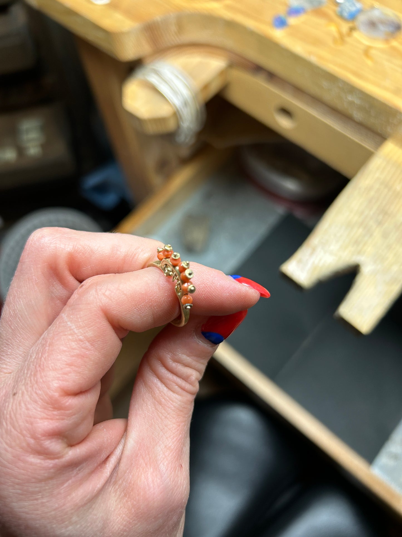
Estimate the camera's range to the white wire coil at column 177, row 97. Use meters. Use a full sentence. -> The white wire coil at column 177, row 97 is at a depth of 0.393 meters.
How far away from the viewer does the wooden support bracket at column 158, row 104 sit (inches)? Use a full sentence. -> The estimated depth of the wooden support bracket at column 158, row 104 from the camera is 15.6 inches.
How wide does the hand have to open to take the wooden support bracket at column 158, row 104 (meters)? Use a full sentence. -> The width of the wooden support bracket at column 158, row 104 is 0.047 meters.
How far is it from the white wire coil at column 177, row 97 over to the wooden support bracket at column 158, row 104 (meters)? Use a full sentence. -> A string stretched from the white wire coil at column 177, row 97 to the wooden support bracket at column 158, row 104 would measure 0.014 meters.
